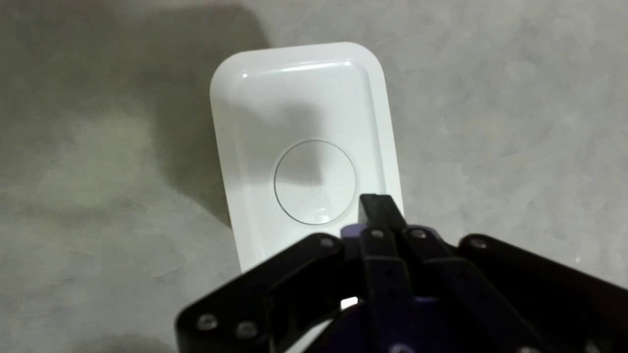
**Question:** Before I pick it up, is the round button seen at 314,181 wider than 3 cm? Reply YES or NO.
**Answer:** YES

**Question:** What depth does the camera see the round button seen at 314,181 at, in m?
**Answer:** 0.212

